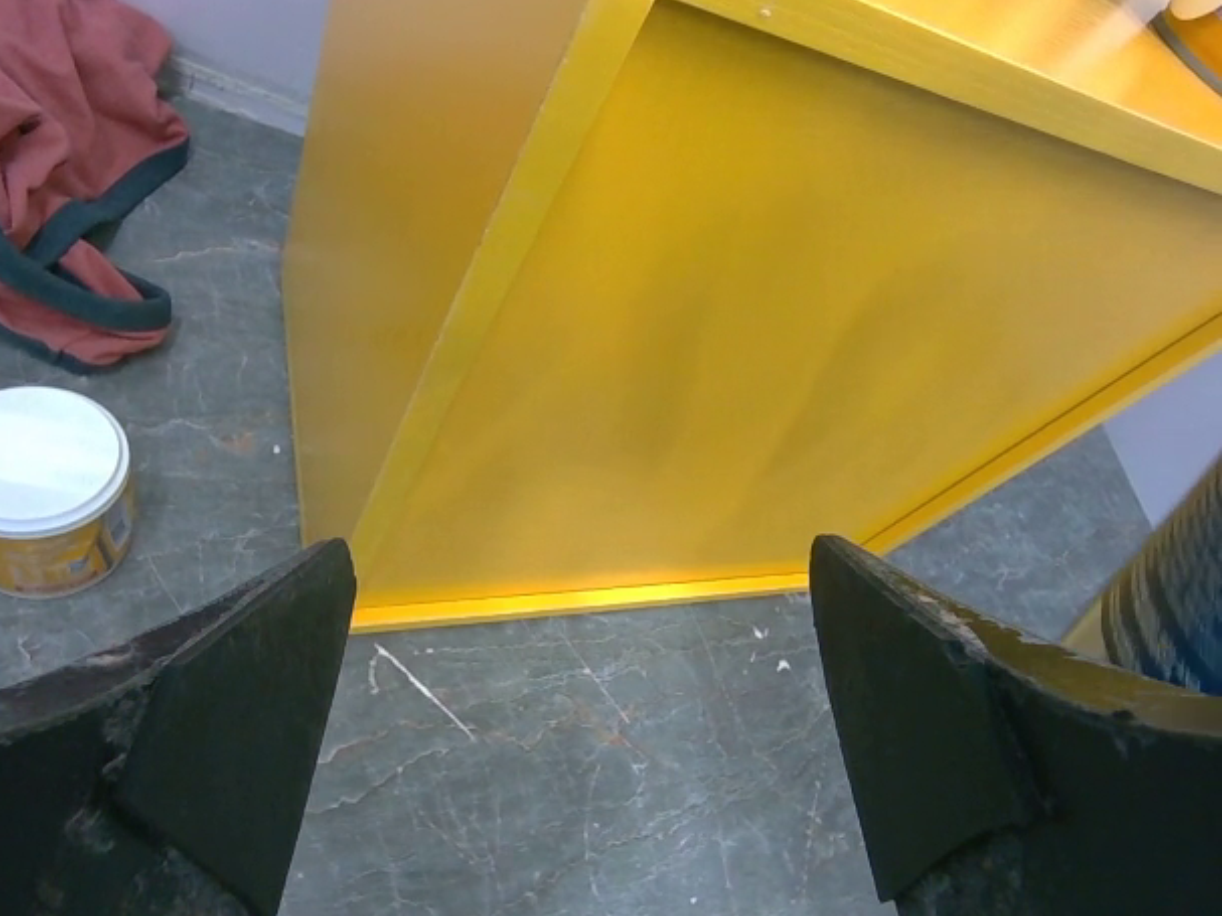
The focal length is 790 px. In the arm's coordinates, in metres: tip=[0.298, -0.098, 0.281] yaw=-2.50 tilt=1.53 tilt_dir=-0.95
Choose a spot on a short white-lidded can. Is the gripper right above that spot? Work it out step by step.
Short white-lidded can: at (35, 486)
Where the gripper would land: (322, 829)
Gap right in the picture ~ -0.141 m
Gap up in the picture ~ 0.098 m
Picture right, in the arm's axes = (cos(yaw), sin(yaw)) = (cos(-2.50), sin(-2.50)) = (-0.801, -0.598)
Picture up, in the arm's axes = (-sin(yaw), cos(yaw)) = (0.598, -0.801)
Move = gap right * picture right + gap up * picture up = -0.141 * (-0.801, -0.598) + 0.098 * (0.598, -0.801) = (0.172, 0.006) m
Target = tip + move = (0.298, -0.098) + (0.172, 0.006) = (0.470, -0.092) m
Length of the move = sqrt(0.172**2 + 0.006**2) = 0.172 m
Lined up (within 0.02 m)? 0.172 >= 0.02, so no
